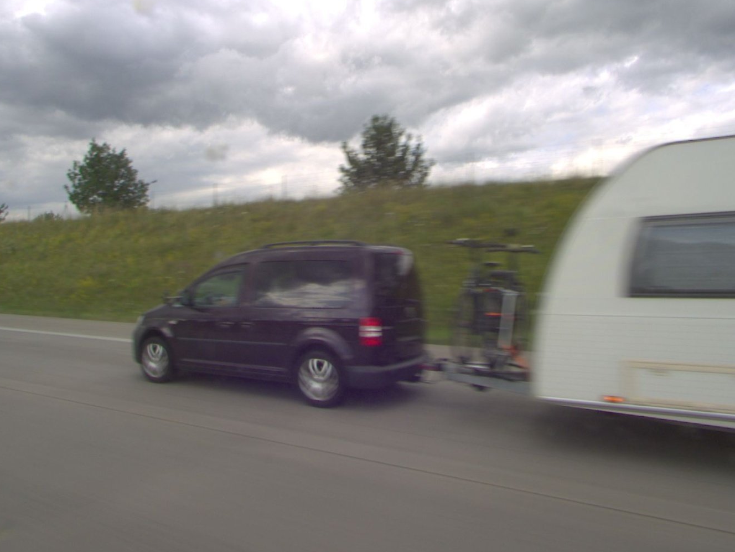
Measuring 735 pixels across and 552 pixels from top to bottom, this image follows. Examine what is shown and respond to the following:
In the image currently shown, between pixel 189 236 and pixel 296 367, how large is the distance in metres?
22.6

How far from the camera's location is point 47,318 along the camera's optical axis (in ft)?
56.0

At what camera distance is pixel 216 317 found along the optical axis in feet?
22.4

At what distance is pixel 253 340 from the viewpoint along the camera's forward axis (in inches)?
255

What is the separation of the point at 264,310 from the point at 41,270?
26603mm

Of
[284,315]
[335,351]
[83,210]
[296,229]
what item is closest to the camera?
[335,351]

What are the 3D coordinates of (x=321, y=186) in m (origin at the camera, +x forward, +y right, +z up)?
(28.12, -2.43, 4.48)

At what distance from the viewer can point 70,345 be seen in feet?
35.3

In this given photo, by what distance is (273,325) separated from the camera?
631 cm

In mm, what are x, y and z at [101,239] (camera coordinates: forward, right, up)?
(31317, -15681, 2044)

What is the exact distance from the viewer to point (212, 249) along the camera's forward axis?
81.9 feet

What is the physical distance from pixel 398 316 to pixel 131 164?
47.3m

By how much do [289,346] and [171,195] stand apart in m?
30.4

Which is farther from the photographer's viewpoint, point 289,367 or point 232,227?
point 232,227

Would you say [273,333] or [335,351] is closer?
[335,351]

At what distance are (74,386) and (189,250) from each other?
19.7 m

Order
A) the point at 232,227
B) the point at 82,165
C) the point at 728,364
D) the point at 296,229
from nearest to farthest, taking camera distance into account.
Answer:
the point at 728,364 < the point at 296,229 < the point at 232,227 < the point at 82,165

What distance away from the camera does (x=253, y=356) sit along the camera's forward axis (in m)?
6.48

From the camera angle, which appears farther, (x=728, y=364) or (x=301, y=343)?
(x=301, y=343)

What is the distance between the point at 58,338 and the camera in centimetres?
1193

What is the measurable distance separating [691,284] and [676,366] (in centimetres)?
60

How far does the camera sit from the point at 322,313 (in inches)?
238

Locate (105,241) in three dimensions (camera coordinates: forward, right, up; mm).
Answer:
(30219, -14862, 1875)
